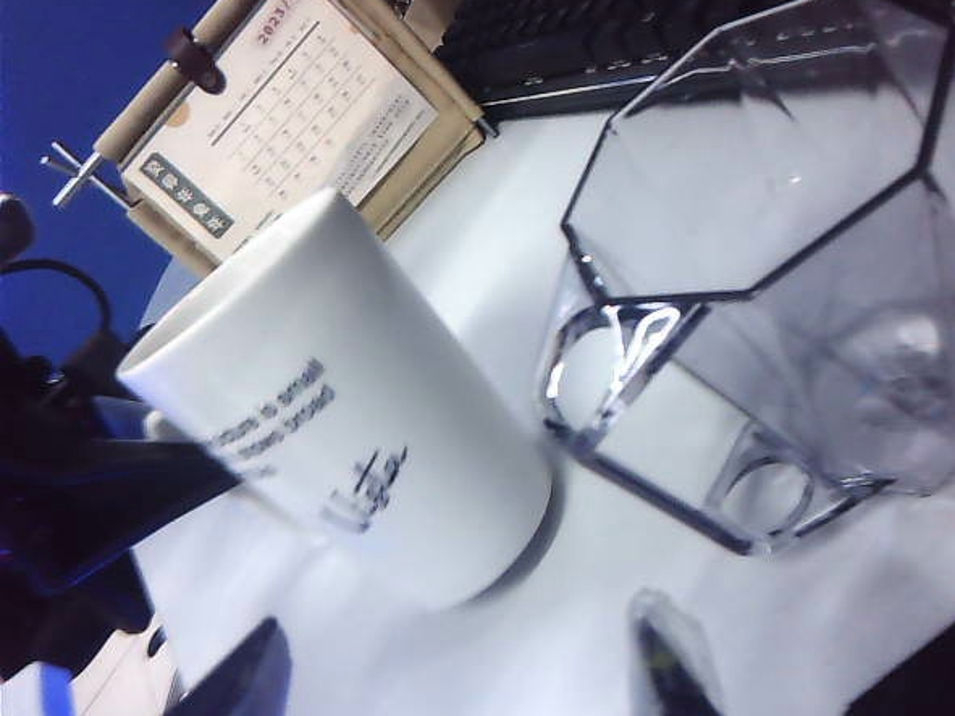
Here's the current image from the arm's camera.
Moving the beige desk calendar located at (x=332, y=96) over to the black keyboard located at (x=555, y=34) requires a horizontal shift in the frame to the right.
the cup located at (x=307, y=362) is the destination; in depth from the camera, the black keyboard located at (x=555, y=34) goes closer
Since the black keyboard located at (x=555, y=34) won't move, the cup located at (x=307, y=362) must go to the right in the image to meet it.
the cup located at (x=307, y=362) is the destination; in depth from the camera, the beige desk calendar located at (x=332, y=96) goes closer
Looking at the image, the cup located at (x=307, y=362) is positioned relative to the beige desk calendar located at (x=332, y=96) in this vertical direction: down.
